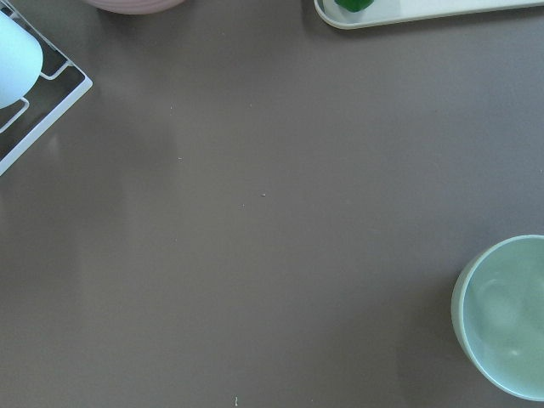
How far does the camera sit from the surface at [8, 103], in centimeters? ~30.7 cm
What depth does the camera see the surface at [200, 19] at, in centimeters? ~41.3 cm
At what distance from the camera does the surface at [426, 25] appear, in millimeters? ~421 mm
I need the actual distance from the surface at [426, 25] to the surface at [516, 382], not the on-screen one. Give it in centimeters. ~36.4 cm
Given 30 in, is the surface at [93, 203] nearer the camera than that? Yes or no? yes
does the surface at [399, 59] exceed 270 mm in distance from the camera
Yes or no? yes
